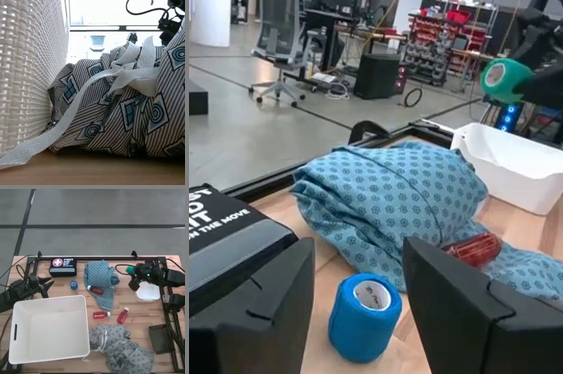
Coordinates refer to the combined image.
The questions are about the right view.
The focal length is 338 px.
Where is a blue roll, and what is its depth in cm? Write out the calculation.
Pixel: (366, 311)
Edge pixels: (333, 310), (395, 326)
Apparent size = sqrt((395 - 333)^2 + (326 - 310)^2) = 64 px
True size ≈ 4.7 cm
Distance from the camera = focal length * true size / apparent size = 338 * 4.7 / 64 = 24.8 cm
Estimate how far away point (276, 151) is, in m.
2.662
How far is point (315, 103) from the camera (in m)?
4.022
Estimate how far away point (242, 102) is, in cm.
359.9
